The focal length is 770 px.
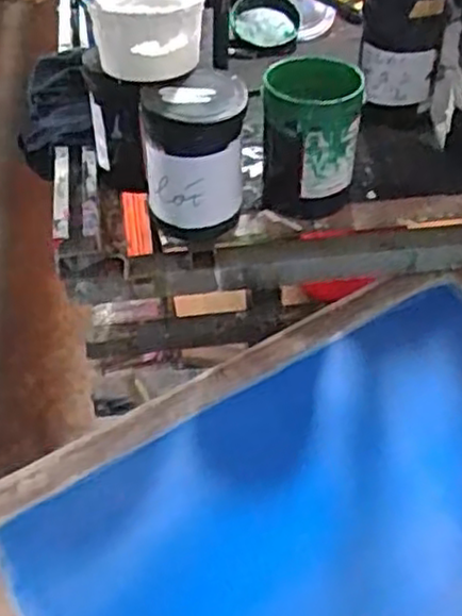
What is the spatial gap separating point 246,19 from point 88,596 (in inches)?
35.55

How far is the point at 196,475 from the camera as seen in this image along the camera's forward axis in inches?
30.76

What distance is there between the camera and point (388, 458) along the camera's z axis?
79.2 cm

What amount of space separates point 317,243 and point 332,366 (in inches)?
5.86

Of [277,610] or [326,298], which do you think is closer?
[277,610]

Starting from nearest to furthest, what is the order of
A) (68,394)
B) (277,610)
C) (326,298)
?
(277,610) → (326,298) → (68,394)

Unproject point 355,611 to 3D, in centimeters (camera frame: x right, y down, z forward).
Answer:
(10.6, 26.1, 70.1)

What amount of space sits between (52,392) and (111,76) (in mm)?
1202

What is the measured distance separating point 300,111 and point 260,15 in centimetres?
51.8

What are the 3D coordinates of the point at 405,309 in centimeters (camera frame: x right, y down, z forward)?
(20.1, 0.0, 91.0)

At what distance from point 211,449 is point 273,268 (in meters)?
0.236

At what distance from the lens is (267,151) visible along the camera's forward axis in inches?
34.65

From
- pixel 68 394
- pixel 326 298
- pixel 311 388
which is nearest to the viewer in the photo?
pixel 311 388

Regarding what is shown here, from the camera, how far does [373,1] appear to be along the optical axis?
967 millimetres

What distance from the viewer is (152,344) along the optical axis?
93.7cm

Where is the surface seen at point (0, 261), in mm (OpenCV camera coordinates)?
(-665, -134, 2180)

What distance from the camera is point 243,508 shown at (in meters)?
0.758

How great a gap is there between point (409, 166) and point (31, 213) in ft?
4.959

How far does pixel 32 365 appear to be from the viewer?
189.8 centimetres

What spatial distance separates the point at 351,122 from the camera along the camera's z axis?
823mm

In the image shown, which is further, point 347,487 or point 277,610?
point 347,487

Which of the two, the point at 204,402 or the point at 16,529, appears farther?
the point at 204,402

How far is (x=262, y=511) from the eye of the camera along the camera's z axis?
0.755m
